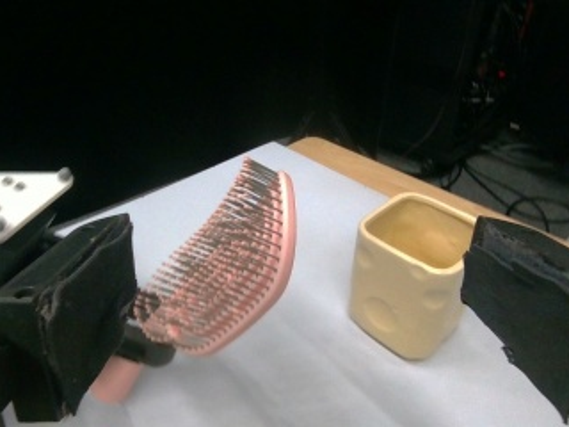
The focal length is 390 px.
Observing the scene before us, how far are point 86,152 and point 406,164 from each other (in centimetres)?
133.9

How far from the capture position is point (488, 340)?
35.0 centimetres

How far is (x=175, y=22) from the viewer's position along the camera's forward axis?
3.404 feet

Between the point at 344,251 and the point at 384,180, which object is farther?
the point at 384,180

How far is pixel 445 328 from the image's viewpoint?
1.035ft

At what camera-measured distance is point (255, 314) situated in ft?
0.57

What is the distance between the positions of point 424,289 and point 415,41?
1.48 m

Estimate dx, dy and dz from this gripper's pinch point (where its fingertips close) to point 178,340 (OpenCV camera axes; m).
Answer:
(-0.057, 0.061, 0.089)

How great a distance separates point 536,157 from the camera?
1.86 m

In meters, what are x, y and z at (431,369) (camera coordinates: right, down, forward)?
(0.121, 0.129, 0.328)

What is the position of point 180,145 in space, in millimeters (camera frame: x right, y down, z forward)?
(-333, -219, 1217)

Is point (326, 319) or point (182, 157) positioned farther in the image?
point (182, 157)

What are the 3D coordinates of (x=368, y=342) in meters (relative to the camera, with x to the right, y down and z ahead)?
(0.075, 0.115, 0.350)

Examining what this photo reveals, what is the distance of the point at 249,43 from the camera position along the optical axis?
48.07 inches

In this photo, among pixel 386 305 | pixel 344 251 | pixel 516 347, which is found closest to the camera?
pixel 516 347

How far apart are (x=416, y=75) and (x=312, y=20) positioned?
0.50 m

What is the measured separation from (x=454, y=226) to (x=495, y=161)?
1.75 meters

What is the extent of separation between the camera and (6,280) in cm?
21.1

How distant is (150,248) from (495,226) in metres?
0.42

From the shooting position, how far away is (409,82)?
1.61m

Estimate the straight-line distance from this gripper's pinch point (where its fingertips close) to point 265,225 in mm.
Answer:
62

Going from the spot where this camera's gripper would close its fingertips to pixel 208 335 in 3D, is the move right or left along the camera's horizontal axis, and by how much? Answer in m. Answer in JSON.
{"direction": "left", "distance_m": 0.039}

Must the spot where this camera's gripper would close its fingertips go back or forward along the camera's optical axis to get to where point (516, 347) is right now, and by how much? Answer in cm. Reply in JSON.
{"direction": "back", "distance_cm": 3.2}

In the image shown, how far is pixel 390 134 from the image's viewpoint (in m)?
1.79

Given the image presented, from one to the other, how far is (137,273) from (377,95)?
53.14 inches

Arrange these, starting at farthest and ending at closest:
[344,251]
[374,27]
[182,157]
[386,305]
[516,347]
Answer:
[374,27] → [182,157] → [344,251] → [386,305] → [516,347]

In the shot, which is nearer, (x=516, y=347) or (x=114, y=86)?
(x=516, y=347)
